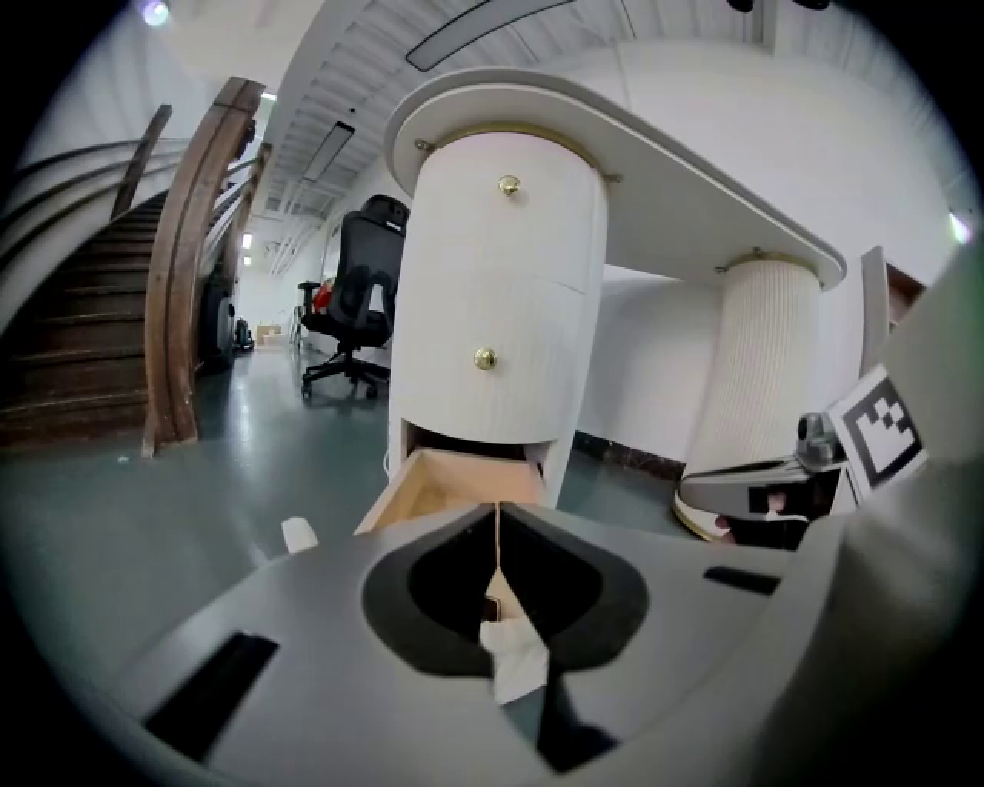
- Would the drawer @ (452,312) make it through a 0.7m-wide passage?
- yep
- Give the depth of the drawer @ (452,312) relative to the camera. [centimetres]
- It's roughly 27.8cm from the lens.
